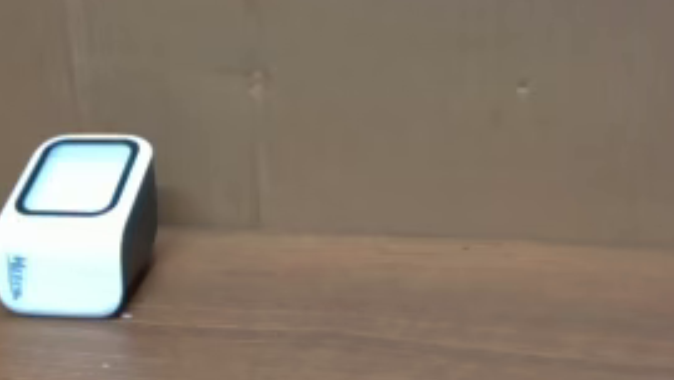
depth to pixel <275, 43> (inches)	23.6
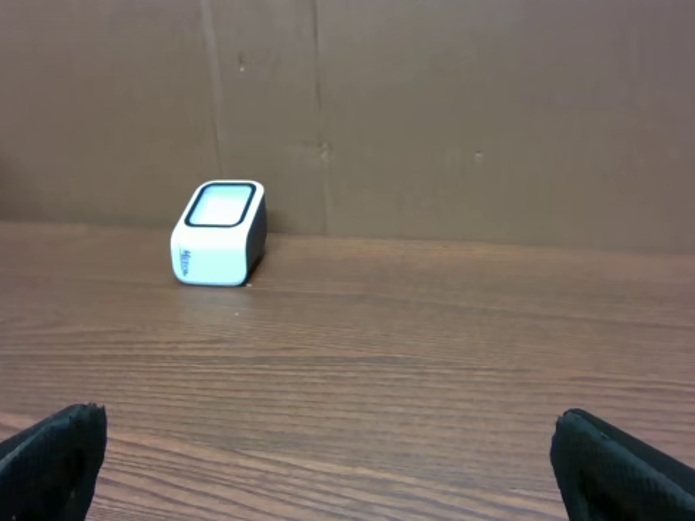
depth to pixel <320, 430> (inches)	13.1
